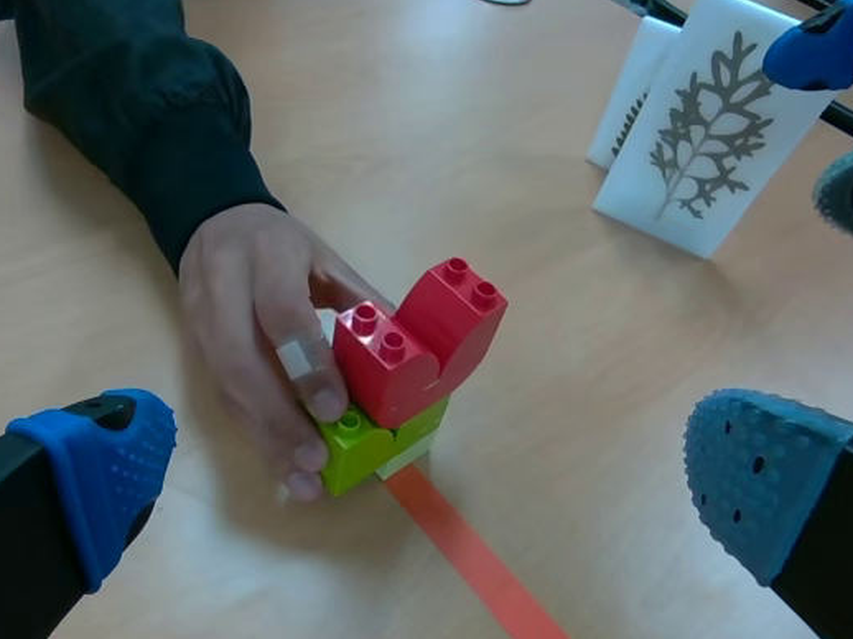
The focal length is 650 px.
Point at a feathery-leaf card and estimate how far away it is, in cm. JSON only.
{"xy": [694, 135], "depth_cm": 39.4}
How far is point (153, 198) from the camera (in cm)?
33.6
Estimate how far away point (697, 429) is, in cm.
10.6
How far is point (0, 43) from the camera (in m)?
0.462
